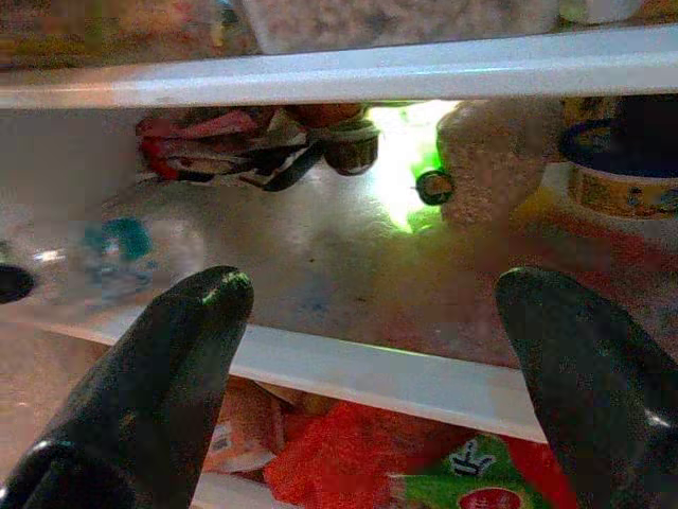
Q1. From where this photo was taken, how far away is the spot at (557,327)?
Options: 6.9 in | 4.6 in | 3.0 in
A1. 3.0 in

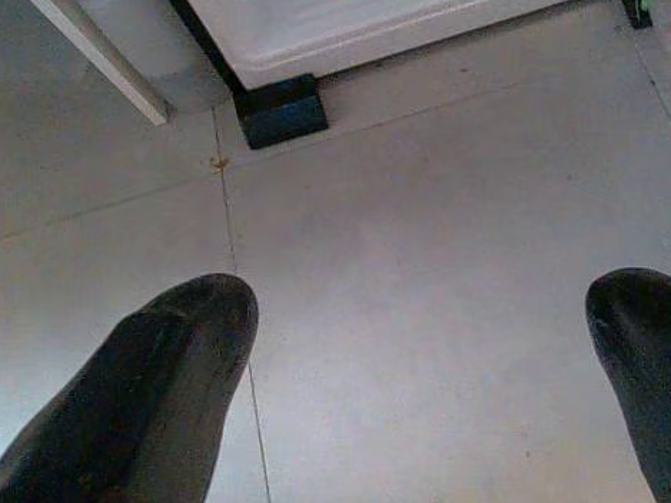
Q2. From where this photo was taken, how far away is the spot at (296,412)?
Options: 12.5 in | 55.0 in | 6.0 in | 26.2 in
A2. 26.2 in

